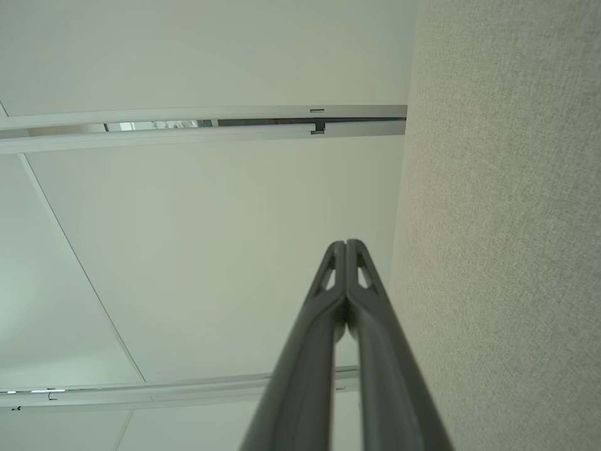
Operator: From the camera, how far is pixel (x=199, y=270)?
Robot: 1.05 meters
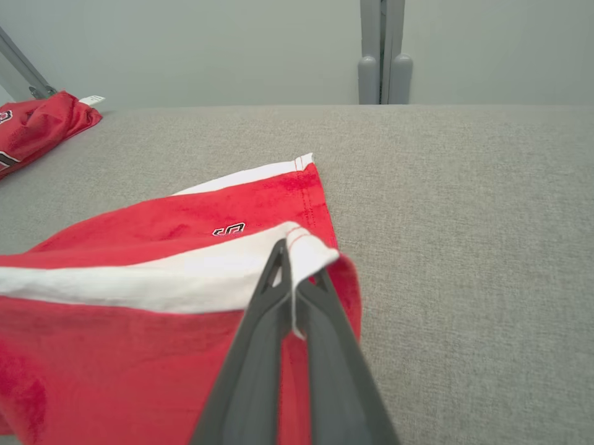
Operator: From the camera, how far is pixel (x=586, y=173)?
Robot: 0.25 meters
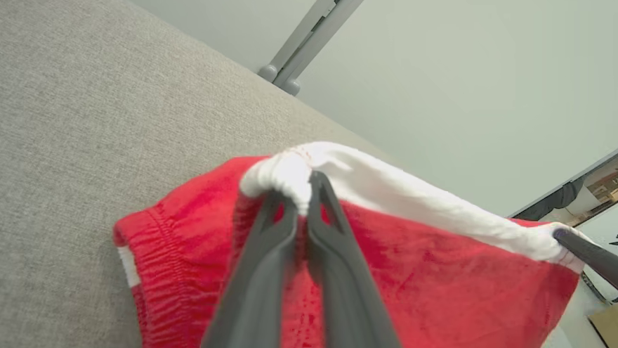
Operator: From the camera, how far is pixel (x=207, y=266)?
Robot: 0.16 meters
